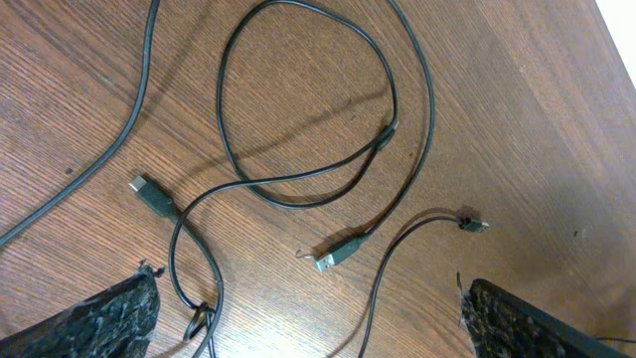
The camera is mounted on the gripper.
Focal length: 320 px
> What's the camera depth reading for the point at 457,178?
315 millimetres.
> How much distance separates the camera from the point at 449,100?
301 millimetres.
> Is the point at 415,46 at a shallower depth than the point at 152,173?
No.
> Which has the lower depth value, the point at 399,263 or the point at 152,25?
The point at 152,25.
